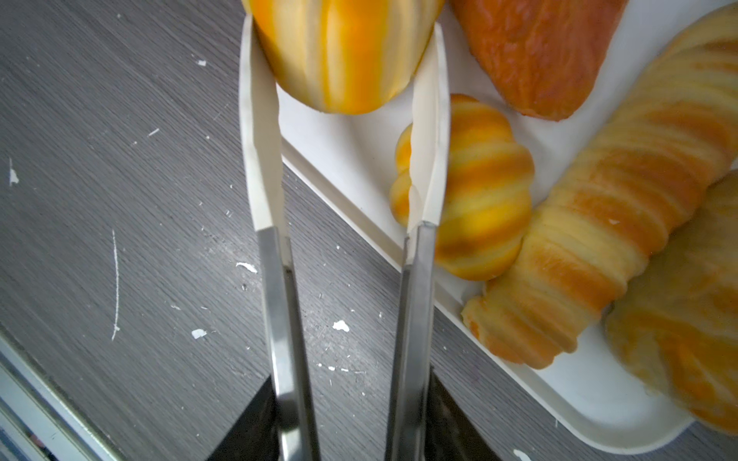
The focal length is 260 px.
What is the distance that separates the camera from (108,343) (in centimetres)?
19.9

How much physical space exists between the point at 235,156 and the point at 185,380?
0.158 meters

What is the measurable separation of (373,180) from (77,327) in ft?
0.827

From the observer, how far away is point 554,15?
0.371ft

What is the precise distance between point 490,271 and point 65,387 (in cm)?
32.4

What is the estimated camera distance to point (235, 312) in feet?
0.602

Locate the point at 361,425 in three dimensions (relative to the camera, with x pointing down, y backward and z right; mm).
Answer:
(122, -175, 6)

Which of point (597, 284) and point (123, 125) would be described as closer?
point (597, 284)

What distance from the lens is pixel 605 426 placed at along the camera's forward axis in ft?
0.497

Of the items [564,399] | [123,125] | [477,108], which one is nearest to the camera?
[477,108]

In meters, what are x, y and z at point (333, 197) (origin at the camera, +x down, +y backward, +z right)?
(-0.020, -0.160, -0.013)

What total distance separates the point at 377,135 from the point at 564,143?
10.8 centimetres

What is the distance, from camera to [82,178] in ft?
0.639

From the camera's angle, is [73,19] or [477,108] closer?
[477,108]

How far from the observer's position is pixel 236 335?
184mm

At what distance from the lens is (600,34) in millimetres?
121

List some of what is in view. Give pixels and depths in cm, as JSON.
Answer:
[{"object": "tray", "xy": [347, 160], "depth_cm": 16.5}, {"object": "tabletop", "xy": [139, 200], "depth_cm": 18.9}, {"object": "bun", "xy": [343, 52], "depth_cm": 9.0}, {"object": "croissant", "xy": [535, 52], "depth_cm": 11.9}, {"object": "stick", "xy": [599, 223], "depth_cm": 12.1}, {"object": "loaf", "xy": [479, 191], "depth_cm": 10.9}]

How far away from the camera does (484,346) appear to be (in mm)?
145
